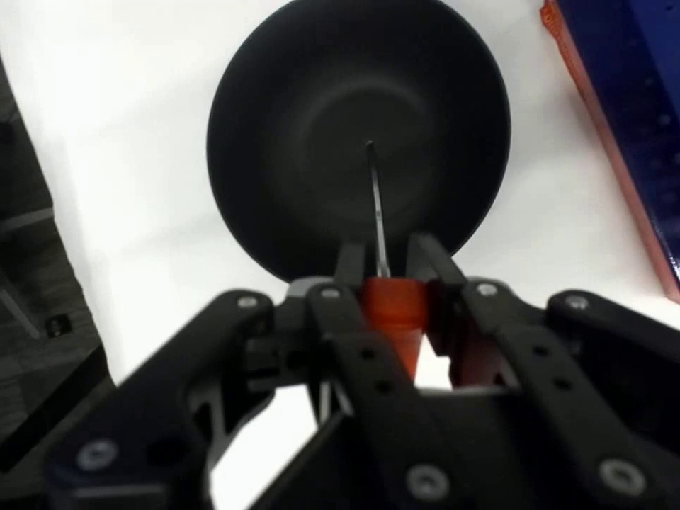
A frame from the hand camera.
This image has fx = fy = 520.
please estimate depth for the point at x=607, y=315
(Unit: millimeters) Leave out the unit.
117
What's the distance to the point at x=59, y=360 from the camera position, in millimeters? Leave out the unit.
1466
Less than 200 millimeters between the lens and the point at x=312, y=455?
Yep
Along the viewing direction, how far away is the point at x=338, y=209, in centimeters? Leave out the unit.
36.6
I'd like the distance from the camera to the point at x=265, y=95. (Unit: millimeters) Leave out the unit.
345
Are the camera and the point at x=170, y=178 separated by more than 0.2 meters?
Yep
